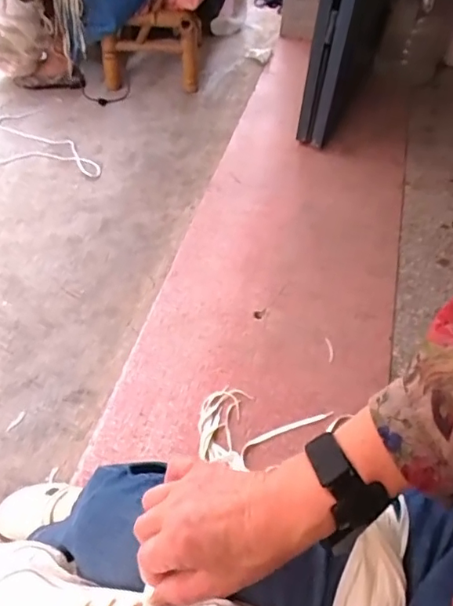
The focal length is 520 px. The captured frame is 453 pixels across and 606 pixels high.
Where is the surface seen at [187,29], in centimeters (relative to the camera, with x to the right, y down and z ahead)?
(-11.9, -83.3, 154.9)

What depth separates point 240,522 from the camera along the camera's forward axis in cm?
34.3

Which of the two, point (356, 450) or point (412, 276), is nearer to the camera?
point (356, 450)

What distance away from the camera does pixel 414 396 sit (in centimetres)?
32.6

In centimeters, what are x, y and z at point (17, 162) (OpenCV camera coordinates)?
(-58.3, -39.1, 146.1)

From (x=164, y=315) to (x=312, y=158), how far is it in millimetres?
682

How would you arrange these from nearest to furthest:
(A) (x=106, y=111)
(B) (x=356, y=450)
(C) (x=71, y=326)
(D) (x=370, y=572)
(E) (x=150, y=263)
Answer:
(B) (x=356, y=450)
(D) (x=370, y=572)
(C) (x=71, y=326)
(E) (x=150, y=263)
(A) (x=106, y=111)

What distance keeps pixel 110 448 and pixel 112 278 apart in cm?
42.0

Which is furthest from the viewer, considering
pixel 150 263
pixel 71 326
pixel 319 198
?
pixel 319 198

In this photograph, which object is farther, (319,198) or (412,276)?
(319,198)

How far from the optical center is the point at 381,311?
1138mm

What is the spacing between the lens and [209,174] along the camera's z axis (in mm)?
1391

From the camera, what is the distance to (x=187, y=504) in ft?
1.158

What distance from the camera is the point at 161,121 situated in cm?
157.2

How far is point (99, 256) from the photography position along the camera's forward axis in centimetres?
125.1

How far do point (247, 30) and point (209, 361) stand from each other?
5.178 ft

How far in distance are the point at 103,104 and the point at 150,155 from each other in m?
0.282

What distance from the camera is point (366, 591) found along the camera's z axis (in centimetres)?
39.3

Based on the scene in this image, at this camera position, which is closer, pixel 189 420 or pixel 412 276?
pixel 189 420

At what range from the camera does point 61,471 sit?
0.921 meters

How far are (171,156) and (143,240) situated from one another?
0.345m

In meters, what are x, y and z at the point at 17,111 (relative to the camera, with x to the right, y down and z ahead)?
(-0.647, -0.592, 1.611)

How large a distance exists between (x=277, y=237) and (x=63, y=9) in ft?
3.102
